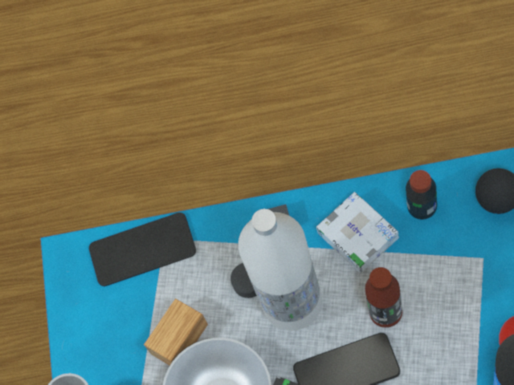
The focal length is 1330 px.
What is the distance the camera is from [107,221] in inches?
114.68

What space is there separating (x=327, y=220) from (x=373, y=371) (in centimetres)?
23.5

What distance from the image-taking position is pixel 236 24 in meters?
3.07

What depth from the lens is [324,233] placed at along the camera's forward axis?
195.0 centimetres

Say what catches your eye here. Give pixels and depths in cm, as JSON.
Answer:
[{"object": "ball", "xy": [495, 191], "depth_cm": 190.0}, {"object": "bottle", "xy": [383, 297], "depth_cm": 180.5}]

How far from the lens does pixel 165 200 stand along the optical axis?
2.91 metres

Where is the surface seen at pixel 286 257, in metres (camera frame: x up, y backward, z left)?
(-0.084, -1.702, -0.037)

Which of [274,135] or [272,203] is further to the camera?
[274,135]

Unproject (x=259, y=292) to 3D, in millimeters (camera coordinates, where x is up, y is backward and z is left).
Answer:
(-136, -1809, -3)

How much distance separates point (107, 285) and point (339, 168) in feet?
3.29

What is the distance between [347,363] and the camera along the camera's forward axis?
1.89 meters

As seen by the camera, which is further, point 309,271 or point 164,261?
point 164,261

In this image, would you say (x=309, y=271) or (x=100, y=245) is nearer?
(x=309, y=271)

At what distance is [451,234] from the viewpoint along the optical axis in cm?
195.0

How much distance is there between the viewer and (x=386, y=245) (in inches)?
76.51

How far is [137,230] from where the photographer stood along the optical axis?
201.4 centimetres

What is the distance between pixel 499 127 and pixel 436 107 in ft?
0.48

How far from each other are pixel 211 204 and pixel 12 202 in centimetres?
45.0
